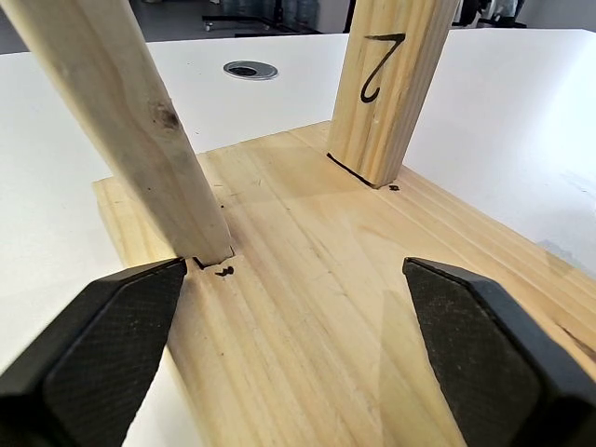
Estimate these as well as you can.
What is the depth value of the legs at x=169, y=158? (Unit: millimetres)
roughly 80 mm

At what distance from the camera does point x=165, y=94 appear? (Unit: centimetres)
roughly 7.2 cm

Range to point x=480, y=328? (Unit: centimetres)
roughly 6.2 cm

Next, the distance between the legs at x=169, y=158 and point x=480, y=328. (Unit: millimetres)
roughly 89 mm

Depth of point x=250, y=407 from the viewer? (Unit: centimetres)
roughly 8.0 cm

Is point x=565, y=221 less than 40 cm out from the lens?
yes

